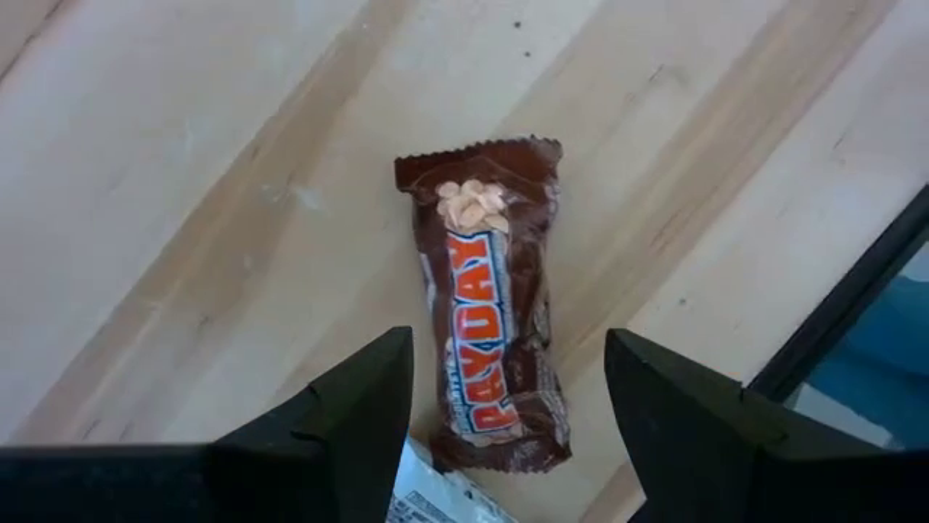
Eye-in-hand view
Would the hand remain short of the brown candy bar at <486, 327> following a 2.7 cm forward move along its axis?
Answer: No
